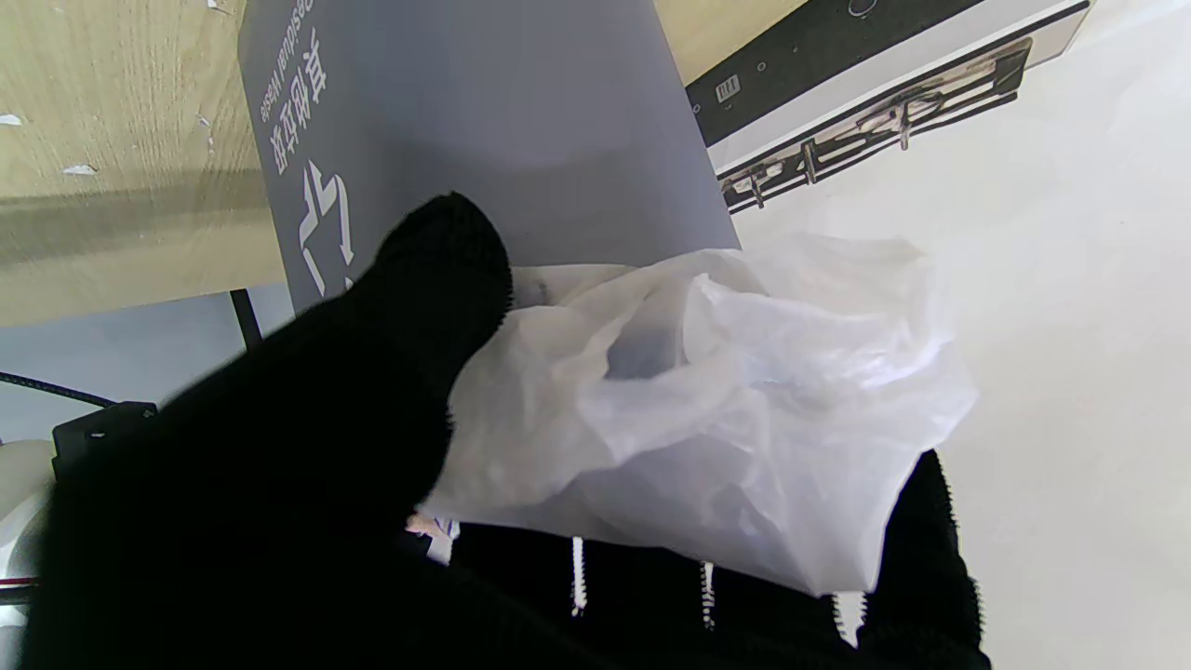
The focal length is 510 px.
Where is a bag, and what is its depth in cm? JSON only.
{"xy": [704, 398], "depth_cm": 8.1}
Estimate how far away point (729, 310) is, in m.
0.08
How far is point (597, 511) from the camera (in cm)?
8.3
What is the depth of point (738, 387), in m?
0.08
